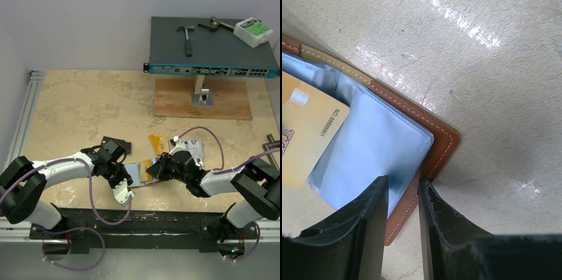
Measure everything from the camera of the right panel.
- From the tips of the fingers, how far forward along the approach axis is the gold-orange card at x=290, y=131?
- 25 millimetres
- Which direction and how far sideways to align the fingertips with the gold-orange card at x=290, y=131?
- left: 68 millimetres
